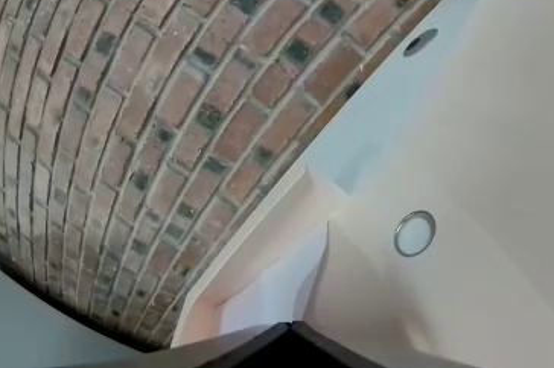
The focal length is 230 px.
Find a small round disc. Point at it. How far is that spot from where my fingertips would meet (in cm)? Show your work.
Where the fingertips would meet: pixel (278, 320), depth ≈ 10.7 cm
Small round disc: pixel (414, 231), depth ≈ 12.7 cm
Forward = object depth - fingertip depth = 12.7 - 10.7 = 2.0 cm
Right of the fingertips ≈ 7.9 cm
Down from the fingertips ≈ -4.2 cm
Distance = sqrt(forward^2 + right^2 + down^2) = sqrt(2.0^2 + 7.9^2 + (-4.2)^2) = 9.2 cm
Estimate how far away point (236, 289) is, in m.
0.232
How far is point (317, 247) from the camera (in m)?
0.198
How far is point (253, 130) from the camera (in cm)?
38.9
